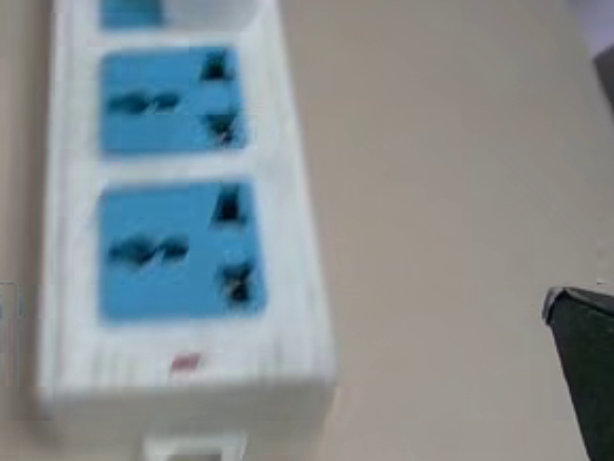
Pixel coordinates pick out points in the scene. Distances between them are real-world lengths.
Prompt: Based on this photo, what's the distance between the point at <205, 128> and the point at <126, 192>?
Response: Estimated: 2.4 cm.

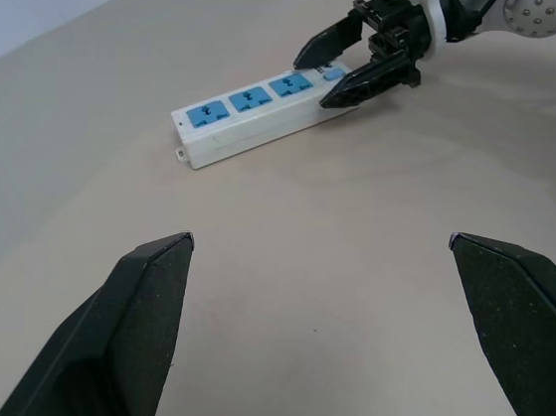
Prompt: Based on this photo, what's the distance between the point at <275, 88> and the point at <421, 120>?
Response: Estimated: 13.6 cm.

